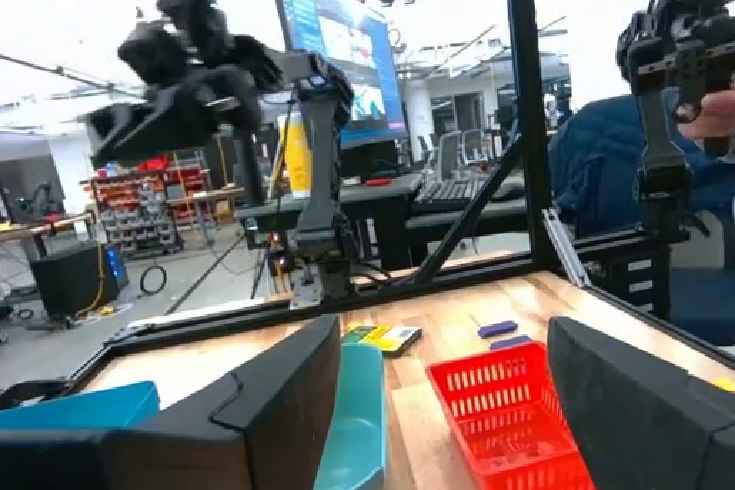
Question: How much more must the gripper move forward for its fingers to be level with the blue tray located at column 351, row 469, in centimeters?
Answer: 19.0 cm

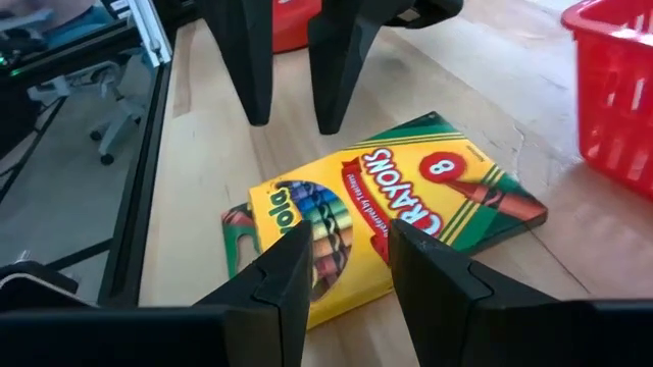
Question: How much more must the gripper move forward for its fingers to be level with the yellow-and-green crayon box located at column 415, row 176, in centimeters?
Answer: 3.2 cm

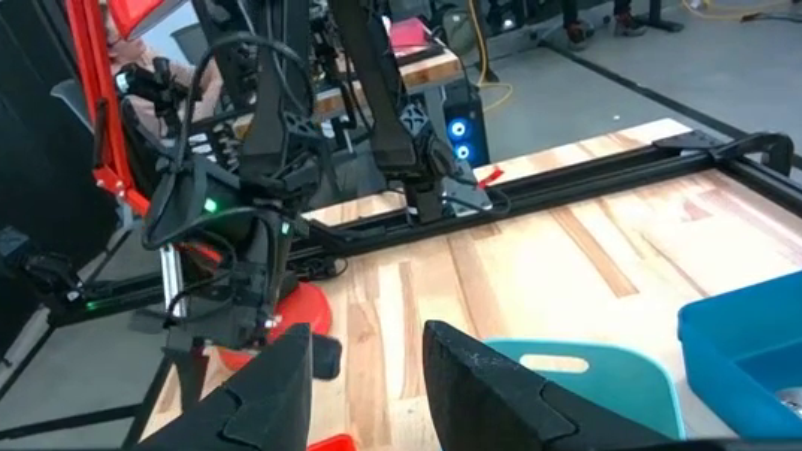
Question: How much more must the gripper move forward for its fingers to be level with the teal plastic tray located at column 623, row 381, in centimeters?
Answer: 19.7 cm

